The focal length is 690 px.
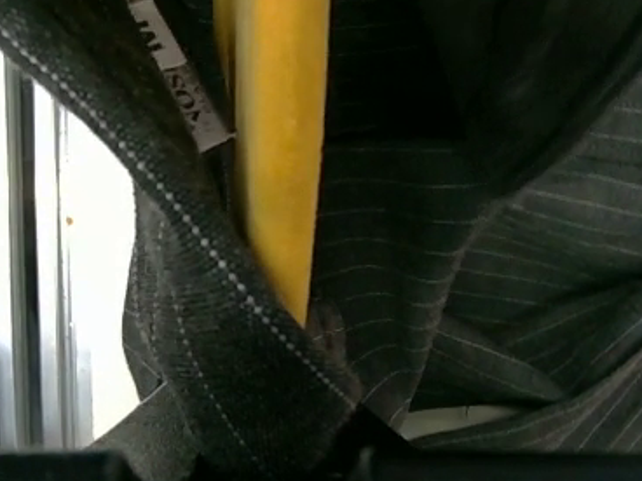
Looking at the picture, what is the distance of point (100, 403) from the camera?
0.329 meters

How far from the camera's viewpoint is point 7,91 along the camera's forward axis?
0.994 ft

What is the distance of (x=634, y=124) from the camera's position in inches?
11.50

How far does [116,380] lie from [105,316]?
33mm

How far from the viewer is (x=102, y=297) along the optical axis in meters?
0.322

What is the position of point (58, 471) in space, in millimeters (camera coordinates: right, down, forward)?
(-13, 12, 33)

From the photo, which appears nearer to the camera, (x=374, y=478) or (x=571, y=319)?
(x=374, y=478)

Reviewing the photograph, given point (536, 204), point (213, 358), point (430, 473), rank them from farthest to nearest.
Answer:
point (536, 204), point (213, 358), point (430, 473)

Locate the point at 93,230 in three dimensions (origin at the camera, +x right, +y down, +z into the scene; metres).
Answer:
(-0.109, -0.005, 0.318)

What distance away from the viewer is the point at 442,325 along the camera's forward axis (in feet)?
1.002

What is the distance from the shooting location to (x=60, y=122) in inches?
12.17

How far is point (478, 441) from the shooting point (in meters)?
0.334

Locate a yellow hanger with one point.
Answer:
[281, 82]

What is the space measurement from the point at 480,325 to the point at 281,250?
10.91 inches

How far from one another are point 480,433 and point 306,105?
28.9 cm

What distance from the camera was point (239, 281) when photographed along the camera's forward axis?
73mm

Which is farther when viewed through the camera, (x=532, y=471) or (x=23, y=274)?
(x=23, y=274)
